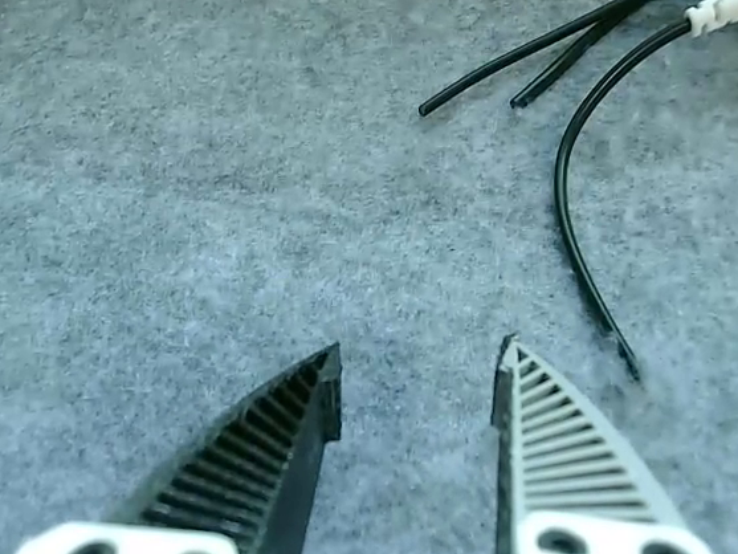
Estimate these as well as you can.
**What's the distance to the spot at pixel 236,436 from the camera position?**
4.0 inches

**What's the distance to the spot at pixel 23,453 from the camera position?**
6.9 inches

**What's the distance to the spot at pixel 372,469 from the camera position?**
6.2 inches

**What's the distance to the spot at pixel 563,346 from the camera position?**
6.5 inches

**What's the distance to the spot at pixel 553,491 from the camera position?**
3.4 inches

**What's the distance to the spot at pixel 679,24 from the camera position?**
7.8 inches

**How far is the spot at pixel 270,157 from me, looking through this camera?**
8.3 inches

